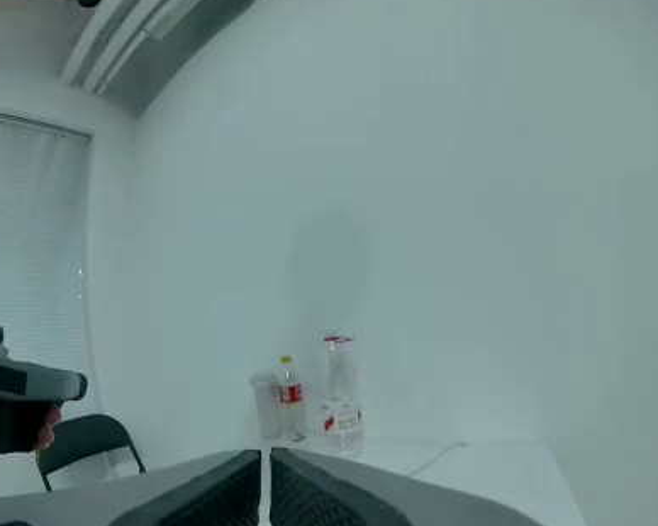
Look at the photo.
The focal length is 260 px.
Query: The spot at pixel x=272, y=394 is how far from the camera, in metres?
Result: around 0.658 metres
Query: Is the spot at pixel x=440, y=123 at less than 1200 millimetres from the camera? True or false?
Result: true
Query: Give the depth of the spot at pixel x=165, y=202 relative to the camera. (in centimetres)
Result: around 105.6 centimetres
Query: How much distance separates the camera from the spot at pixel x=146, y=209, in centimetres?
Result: around 113.2 centimetres
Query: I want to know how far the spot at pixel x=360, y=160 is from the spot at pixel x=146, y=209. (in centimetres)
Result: around 108.9 centimetres
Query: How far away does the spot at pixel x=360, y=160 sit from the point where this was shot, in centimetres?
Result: around 70.7 centimetres
